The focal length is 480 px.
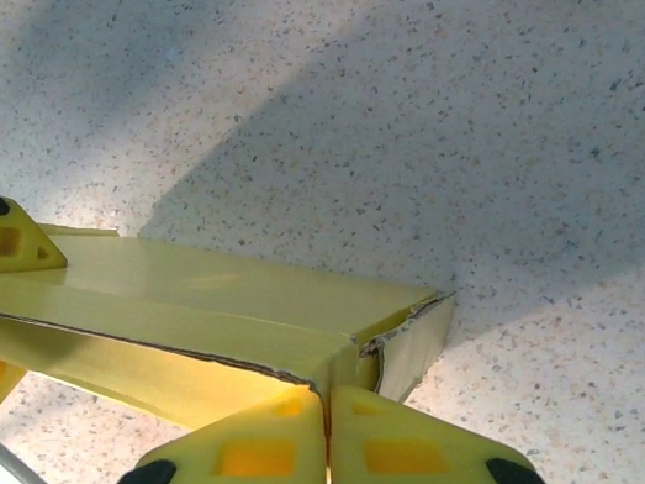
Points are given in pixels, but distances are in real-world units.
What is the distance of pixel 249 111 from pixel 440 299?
157 mm

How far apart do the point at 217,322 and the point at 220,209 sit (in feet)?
0.59

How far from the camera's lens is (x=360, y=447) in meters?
0.07

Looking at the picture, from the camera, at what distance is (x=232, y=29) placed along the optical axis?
0.964ft

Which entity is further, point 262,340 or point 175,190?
point 175,190

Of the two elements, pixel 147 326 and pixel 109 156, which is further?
pixel 109 156

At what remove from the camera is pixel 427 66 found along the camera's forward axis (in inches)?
9.66

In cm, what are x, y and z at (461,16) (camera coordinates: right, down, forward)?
(7.1, -11.5, 24.2)

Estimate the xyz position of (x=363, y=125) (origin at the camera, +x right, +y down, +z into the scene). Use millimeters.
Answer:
(21, -62, 254)

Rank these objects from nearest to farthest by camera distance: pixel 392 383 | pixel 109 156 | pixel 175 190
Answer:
pixel 392 383
pixel 175 190
pixel 109 156

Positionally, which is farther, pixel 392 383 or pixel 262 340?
pixel 392 383

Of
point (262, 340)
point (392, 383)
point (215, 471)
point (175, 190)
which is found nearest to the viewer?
point (215, 471)

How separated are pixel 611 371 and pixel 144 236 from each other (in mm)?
257

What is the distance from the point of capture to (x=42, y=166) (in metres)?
0.34

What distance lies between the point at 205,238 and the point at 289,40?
12.6 centimetres

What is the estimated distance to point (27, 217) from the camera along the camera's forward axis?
0.533 ft

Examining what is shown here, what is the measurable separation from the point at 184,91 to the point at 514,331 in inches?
9.26

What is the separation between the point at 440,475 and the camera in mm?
62

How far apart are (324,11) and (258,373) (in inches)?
9.47

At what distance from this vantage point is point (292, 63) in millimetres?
275

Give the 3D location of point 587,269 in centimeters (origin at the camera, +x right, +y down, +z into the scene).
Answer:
(11.5, 1.2, 20.8)

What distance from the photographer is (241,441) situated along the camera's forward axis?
72mm

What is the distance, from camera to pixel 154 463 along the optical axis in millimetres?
64
